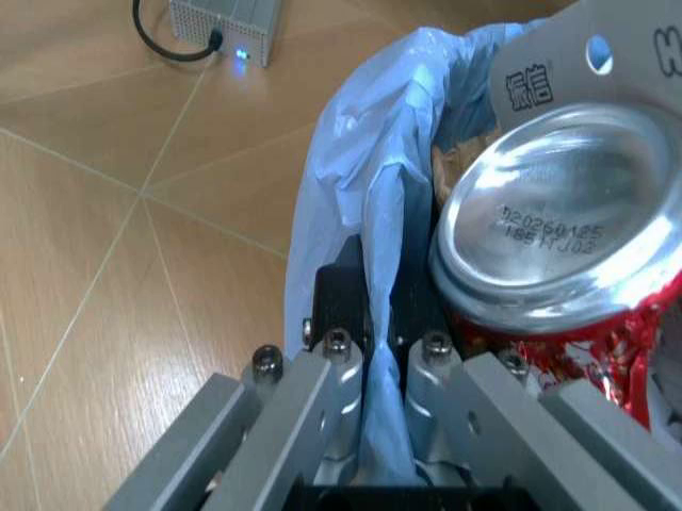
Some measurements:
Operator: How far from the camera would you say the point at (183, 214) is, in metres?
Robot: about 0.409 metres
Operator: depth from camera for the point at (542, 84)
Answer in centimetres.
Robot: about 11.8 centimetres
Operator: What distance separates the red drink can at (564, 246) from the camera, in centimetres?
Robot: about 9.4 centimetres
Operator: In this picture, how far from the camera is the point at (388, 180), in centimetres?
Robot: about 10.2 centimetres
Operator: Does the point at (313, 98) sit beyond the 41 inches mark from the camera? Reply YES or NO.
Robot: NO
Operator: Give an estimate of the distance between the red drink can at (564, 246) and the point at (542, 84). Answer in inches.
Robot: about 2.0 inches
